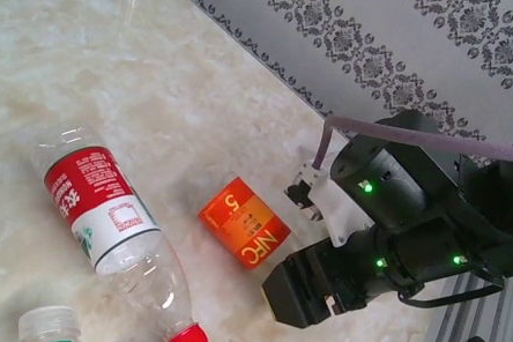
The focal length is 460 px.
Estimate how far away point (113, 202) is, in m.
0.364
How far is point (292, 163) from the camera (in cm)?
58.7
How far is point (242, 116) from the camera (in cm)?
58.9
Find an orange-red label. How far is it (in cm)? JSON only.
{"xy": [245, 225], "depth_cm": 42.6}
